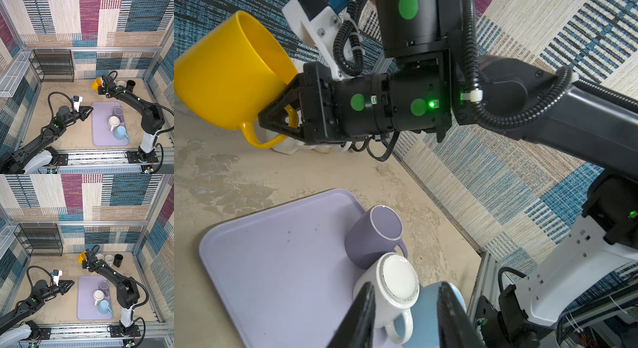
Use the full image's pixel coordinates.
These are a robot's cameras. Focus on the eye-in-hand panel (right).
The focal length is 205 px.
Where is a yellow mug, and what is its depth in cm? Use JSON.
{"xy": [222, 69], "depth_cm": 19.3}
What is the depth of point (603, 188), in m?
0.280
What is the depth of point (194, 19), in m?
0.379
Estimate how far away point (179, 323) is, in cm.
21.6
